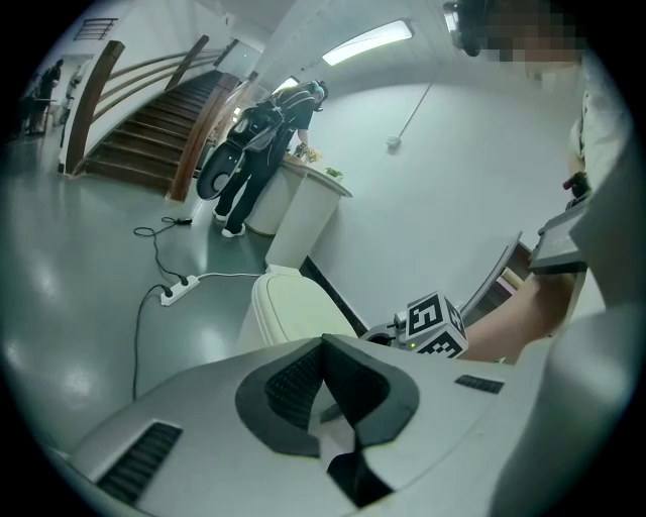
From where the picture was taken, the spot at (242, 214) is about 1.186 m away.
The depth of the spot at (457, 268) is 0.675 m.
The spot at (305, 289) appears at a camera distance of 0.412 m.
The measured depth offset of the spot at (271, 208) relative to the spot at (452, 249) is 0.765 m.
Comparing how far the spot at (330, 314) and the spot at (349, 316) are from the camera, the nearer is the spot at (330, 314).
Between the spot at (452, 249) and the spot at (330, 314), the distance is 0.809 m.
